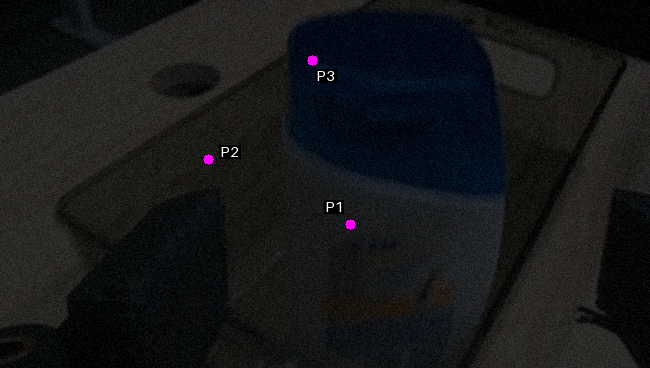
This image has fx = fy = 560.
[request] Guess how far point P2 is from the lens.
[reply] 281mm
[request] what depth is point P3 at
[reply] 138mm
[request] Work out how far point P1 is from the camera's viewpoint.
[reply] 136mm
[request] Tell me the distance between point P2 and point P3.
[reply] 154mm
